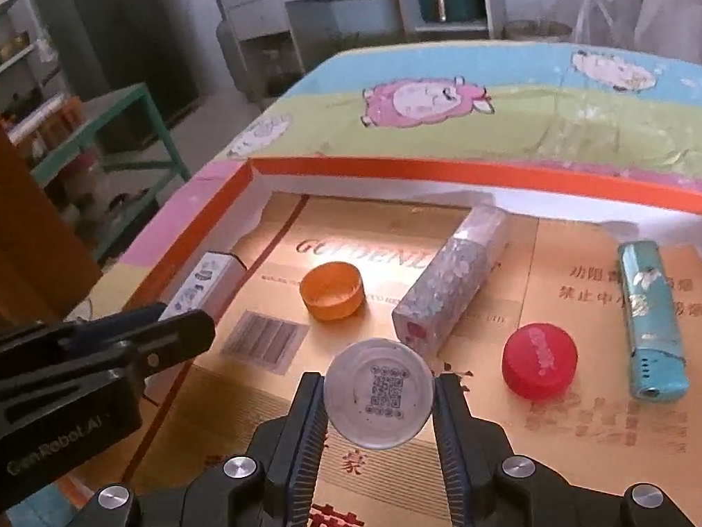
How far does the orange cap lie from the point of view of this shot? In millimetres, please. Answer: 201 mm
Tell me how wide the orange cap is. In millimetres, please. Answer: 29 mm
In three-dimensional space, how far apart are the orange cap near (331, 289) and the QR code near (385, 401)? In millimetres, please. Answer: 102 mm
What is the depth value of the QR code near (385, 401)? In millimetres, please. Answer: 106 mm
